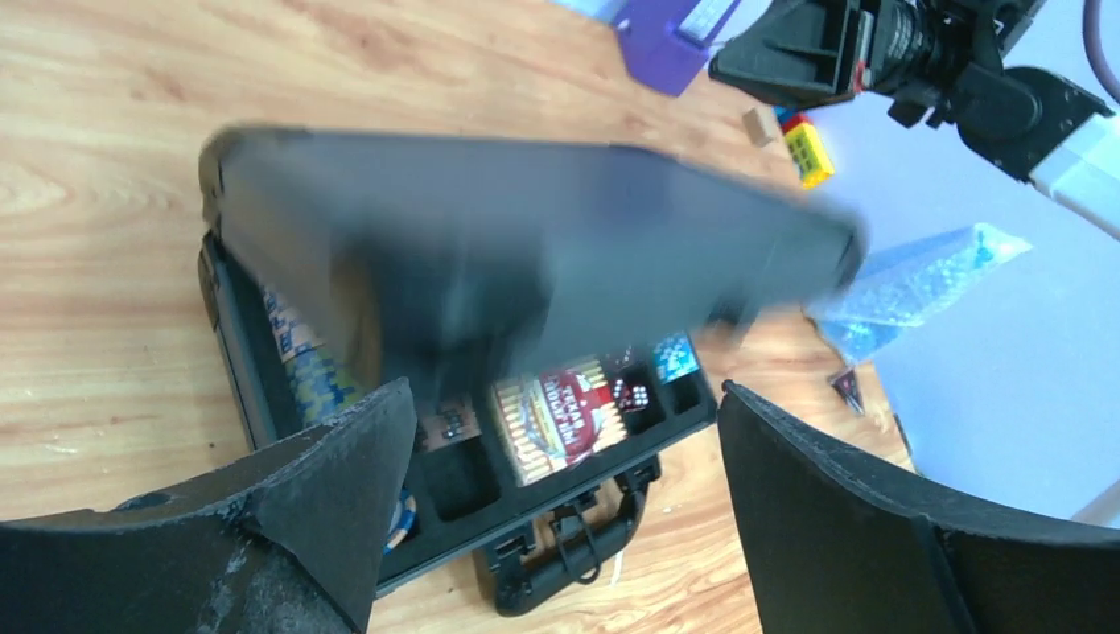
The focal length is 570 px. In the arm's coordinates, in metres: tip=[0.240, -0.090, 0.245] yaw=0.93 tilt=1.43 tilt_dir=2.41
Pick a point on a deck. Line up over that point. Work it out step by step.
Deck: pixel (568, 416)
Spot straight below the gripper: (331, 520)
Offset right in the image ~ 0.118 m
Offset up in the image ~ 0.068 m
Image right, in the arm's axes = (cos(yaw), sin(yaw)) = (cos(0.93), sin(0.93)) = (0.598, 0.802)
Image up, in the arm's axes = (-sin(yaw), cos(yaw)) = (-0.802, 0.598)
Move = offset right * image right + offset up * image up = 0.118 * (0.598, 0.802) + 0.068 * (-0.802, 0.598) = (0.016, 0.135) m
Target = tip + move = (0.240, -0.090) + (0.016, 0.135) = (0.256, 0.045) m
Distance to move = sqrt(0.016**2 + 0.135**2) = 0.136 m
Lined up already (within 0.02 m)? 0.136 >= 0.02, so no
